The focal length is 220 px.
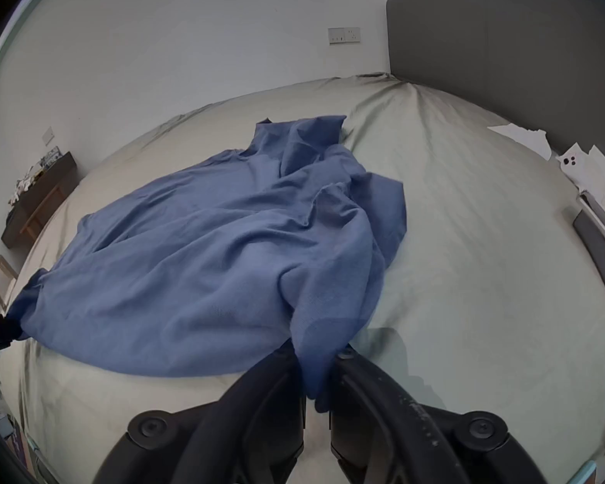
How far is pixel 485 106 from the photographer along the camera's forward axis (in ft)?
1.40

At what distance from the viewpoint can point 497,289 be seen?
0.416ft

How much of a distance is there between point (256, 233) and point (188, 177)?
245 mm

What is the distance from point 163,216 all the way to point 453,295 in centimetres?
34.4

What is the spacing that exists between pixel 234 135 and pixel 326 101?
294 mm

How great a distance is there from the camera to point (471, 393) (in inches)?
3.45

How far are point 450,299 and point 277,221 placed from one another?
0.502 ft

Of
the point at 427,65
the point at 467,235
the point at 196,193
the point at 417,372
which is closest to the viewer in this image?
the point at 417,372

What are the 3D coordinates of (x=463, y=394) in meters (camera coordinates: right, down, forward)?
(0.098, 0.097, 0.090)

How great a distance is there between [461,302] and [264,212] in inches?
7.21

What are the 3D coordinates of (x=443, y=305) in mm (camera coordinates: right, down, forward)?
(101, 47, 133)

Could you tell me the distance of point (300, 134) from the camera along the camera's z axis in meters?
0.28

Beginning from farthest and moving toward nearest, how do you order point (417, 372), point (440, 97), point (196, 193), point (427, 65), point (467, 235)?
point (427, 65), point (440, 97), point (196, 193), point (467, 235), point (417, 372)

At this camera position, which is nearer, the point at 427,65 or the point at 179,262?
the point at 179,262

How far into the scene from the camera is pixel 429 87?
66.8 centimetres

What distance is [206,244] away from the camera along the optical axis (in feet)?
0.60

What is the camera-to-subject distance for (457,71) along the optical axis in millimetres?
475

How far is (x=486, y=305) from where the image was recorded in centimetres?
12.2

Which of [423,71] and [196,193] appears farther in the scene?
[423,71]

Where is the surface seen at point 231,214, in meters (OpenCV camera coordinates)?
(-0.073, -0.028, 0.217)

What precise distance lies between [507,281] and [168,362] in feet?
0.92

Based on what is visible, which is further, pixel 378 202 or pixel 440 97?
pixel 440 97

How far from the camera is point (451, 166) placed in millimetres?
244
